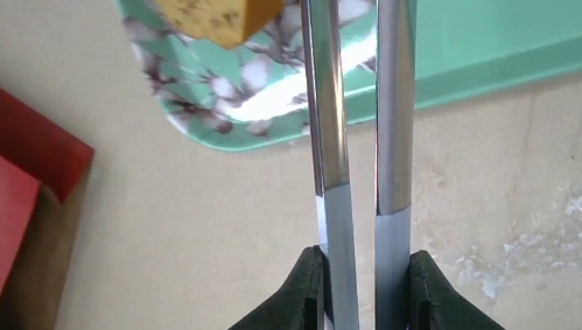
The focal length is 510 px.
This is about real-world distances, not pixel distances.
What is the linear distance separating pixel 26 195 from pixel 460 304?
0.283m

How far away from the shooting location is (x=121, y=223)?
13.65 inches

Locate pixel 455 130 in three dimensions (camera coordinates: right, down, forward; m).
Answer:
(0.077, -0.017, 0.230)

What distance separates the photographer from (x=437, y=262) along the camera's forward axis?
25.4 centimetres

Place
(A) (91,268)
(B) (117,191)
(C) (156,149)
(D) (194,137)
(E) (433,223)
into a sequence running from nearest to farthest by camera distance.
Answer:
(E) (433,223), (D) (194,137), (C) (156,149), (B) (117,191), (A) (91,268)

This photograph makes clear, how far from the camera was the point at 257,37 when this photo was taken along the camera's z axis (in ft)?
0.850

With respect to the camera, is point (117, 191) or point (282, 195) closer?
point (282, 195)

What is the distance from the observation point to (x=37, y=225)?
385 mm

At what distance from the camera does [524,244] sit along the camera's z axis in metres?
0.230

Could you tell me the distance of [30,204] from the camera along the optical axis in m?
0.313

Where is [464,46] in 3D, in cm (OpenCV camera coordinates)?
(7.6, -5.2, 21.5)

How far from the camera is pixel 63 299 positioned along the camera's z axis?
0.400 metres

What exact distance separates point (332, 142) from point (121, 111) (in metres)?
0.216

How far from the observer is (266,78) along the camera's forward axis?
10.37 inches

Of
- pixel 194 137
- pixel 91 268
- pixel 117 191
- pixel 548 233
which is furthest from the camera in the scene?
pixel 91 268

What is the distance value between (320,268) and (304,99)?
0.477 feet

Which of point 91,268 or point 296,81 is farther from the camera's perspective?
point 91,268

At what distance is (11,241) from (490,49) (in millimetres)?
290

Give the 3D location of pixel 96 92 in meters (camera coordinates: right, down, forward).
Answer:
(-0.112, -0.041, 0.322)

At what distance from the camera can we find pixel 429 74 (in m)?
0.225

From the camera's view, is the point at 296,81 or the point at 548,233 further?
the point at 296,81

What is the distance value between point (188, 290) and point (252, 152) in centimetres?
11.5

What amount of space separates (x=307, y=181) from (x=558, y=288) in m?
0.141
